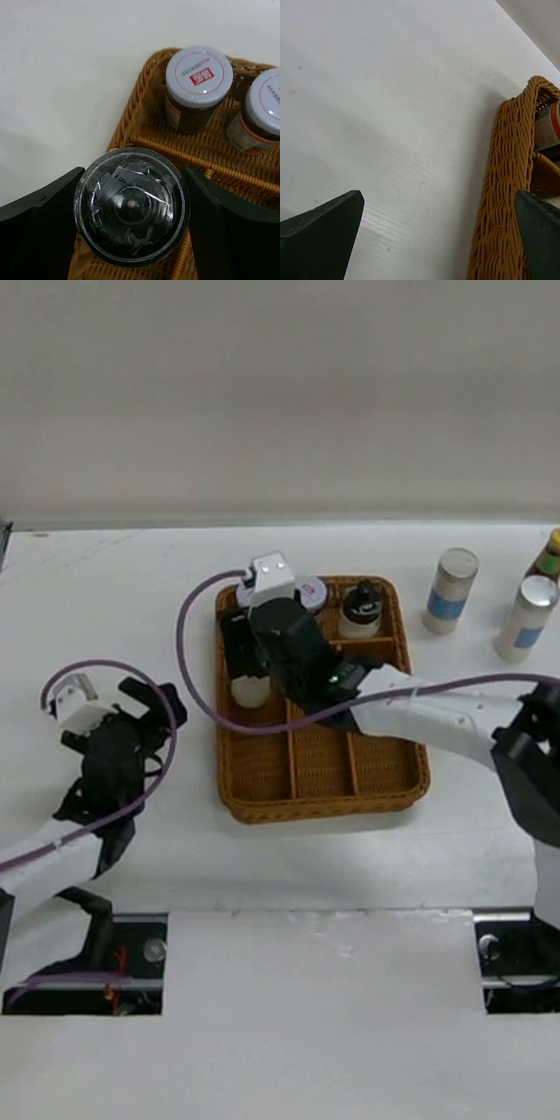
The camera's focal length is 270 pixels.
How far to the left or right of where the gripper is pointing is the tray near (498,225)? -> Roughly 2.1 inches right.
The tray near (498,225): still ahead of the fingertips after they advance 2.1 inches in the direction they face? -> nope
